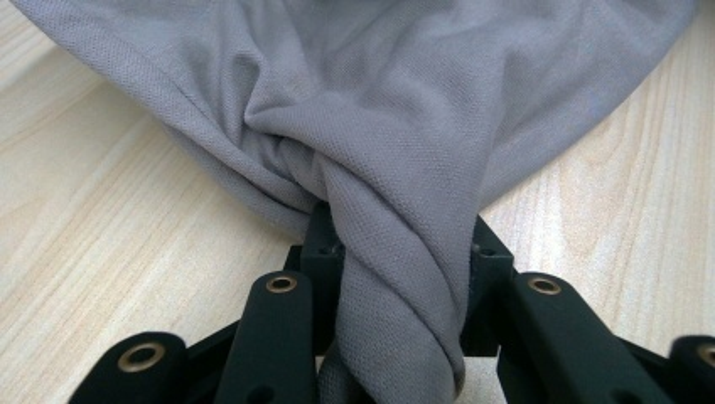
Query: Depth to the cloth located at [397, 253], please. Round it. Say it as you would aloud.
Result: Seven centimetres.
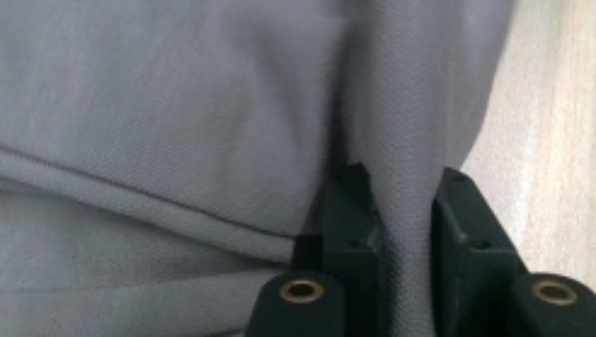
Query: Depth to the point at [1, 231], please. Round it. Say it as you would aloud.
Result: Ten centimetres.
